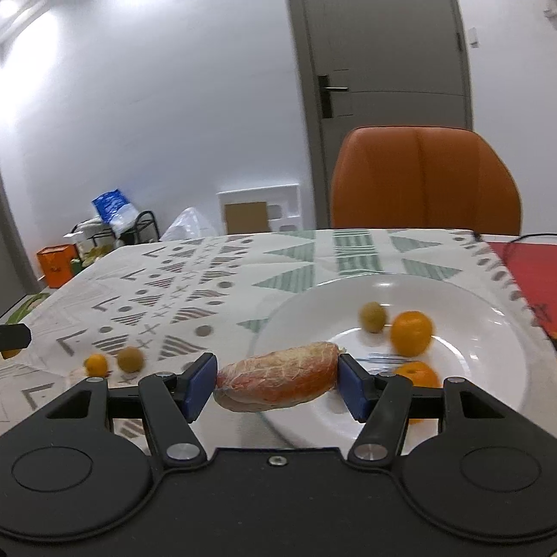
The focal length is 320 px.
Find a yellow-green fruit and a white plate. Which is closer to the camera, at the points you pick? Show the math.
Yellow-green fruit: pixel (372, 314), depth ≈ 26.7 cm
White plate: pixel (474, 345), depth ≈ 21.8 cm
Depths: 21.8 < 26.7
Closer to the camera: white plate
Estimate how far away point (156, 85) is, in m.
1.466
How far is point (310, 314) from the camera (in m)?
0.276
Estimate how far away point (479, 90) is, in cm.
109.2
